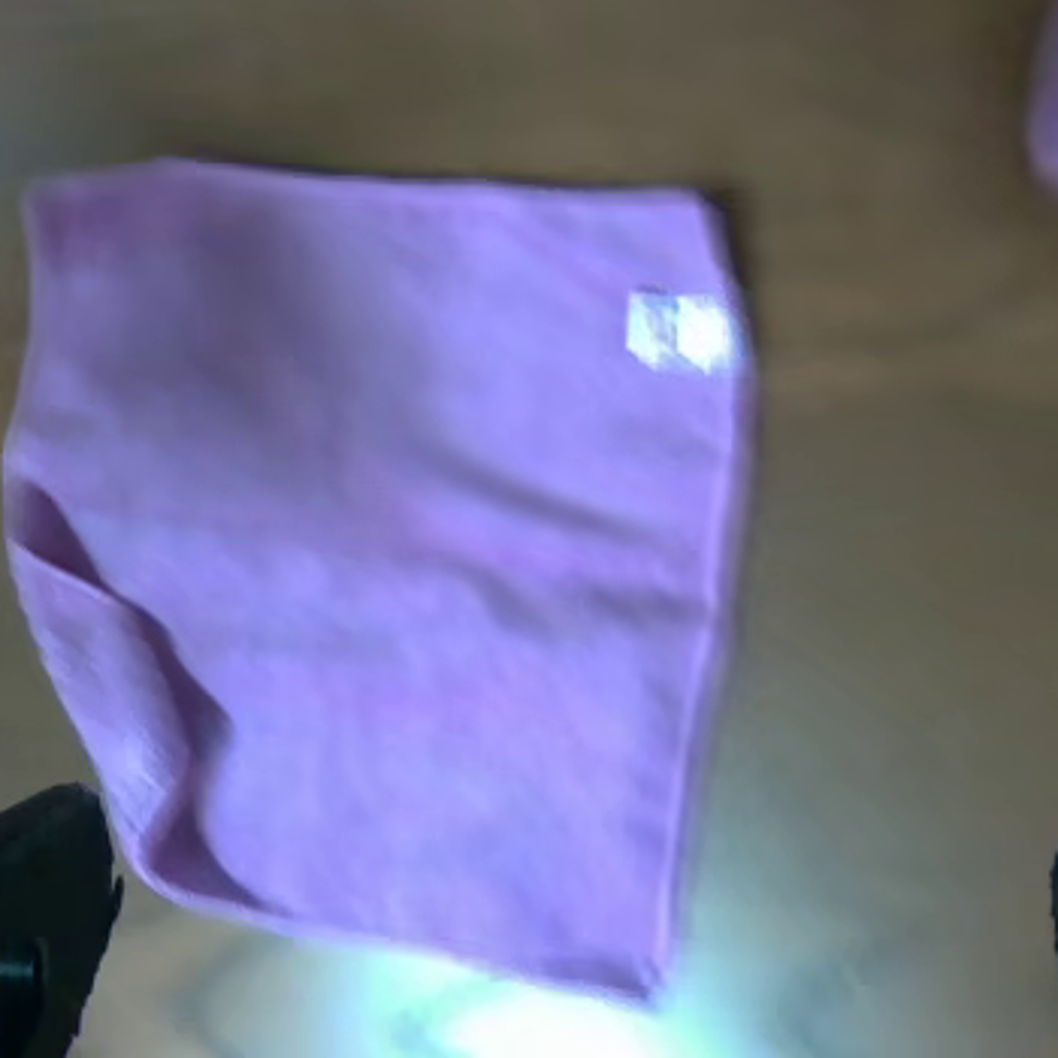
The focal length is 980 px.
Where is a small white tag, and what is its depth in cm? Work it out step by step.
Pixel: (681, 331)
Opposite edges: (626, 328), (735, 336)
Size in pixels = √((735 - 626)² + (336 - 328)²) = 109 px
True size ≈ 3.9 cm
Depth = focal length × true size / size in pixels = 980 × 3.9 / 109 = 35.1 cm
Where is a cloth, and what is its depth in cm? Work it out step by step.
Pixel: (379, 448)
Opposite edges: (335, 931), (399, 181)
Size in pixels = √((399 - 335)² + (931 - 181)²) = 753 px
True size ≈ 29.1 cm
Depth = focal length × true size / size in pixels = 980 × 29.1 / 753 = 37.9 cm
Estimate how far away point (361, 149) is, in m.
0.39
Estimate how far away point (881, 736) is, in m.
0.33
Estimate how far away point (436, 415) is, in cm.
37.4
